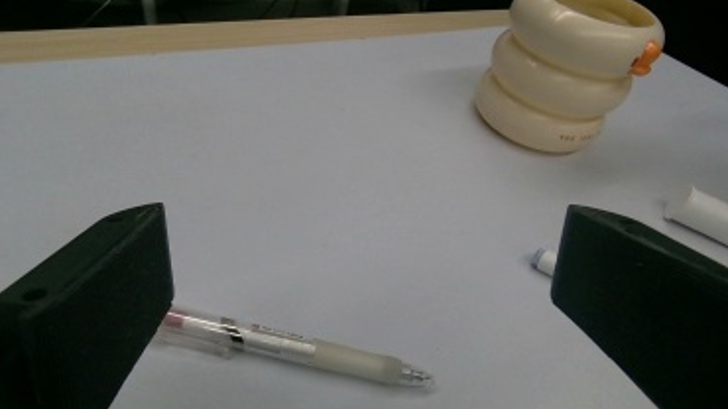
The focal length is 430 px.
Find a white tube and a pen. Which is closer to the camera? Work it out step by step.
White tube: at (695, 209), depth ≈ 28.1 cm
Pen: at (197, 331), depth ≈ 18.2 cm
Depths: 18.2 < 28.1
Closer: pen
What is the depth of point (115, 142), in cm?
26.5
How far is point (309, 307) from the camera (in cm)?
20.5
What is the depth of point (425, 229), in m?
0.256
